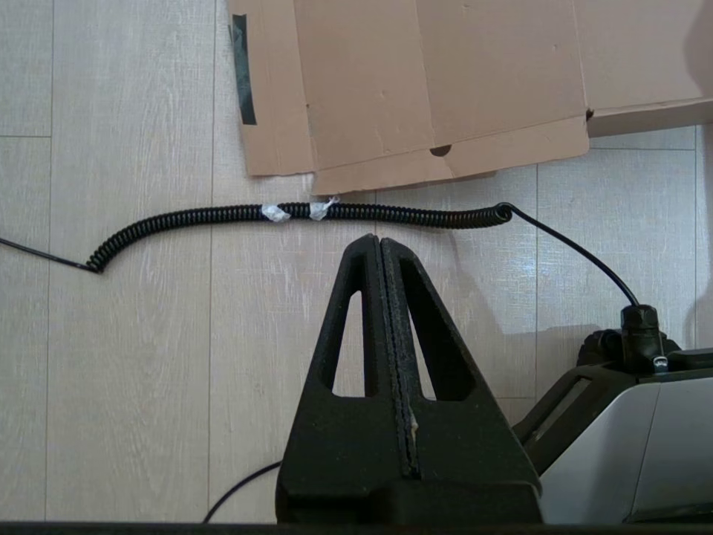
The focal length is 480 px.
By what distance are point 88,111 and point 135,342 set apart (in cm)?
29.8

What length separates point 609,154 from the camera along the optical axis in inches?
24.64

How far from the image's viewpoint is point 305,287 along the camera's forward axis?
606 millimetres

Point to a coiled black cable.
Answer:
(307, 214)

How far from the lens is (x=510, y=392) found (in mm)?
617

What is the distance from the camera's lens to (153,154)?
23.52 inches

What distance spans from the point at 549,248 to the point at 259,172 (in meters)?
0.379

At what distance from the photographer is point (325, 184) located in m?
0.597

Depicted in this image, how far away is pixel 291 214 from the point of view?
58.9 cm

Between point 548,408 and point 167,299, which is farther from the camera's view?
point 167,299

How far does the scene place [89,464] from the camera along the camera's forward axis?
591mm

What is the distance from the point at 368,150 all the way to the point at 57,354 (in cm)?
46.6

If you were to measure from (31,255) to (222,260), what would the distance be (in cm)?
24.3

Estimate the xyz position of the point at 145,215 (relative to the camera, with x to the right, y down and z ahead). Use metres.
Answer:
(-0.267, -0.065, 0.597)

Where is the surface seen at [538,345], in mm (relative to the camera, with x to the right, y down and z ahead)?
(230, 98, 619)

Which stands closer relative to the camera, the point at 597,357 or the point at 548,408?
the point at 548,408

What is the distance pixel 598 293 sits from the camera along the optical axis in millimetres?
623
